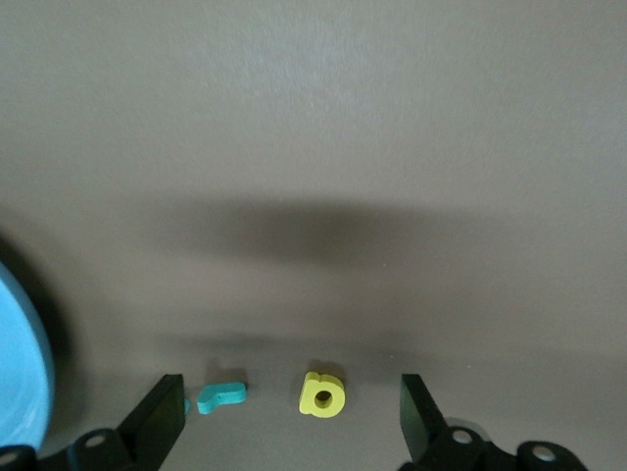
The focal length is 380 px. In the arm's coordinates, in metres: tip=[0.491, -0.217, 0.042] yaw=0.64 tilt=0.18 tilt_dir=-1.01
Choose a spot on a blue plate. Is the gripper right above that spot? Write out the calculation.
Blue plate: at (20, 373)
Going straight down, the gripper lands at: (299, 326)
Offset right in the picture ~ -0.160 m
Offset up in the picture ~ -0.024 m
Picture right, in the arm's axes = (cos(yaw), sin(yaw)) = (cos(0.64), sin(0.64)) = (0.802, 0.597)
Picture up, in the arm's axes = (-sin(yaw), cos(yaw)) = (-0.597, 0.802)
Move = offset right * picture right + offset up * picture up = -0.160 * (0.802, 0.597) + (-0.024) * (-0.597, 0.802) = (-0.114, -0.115) m
Target = tip + move = (0.491, -0.217) + (-0.114, -0.115) = (0.377, -0.332) m
Distance to move = sqrt((-0.114)**2 + (-0.115)**2) = 0.162 m
Lined up (within 0.02 m)? 0.162 >= 0.02, so no
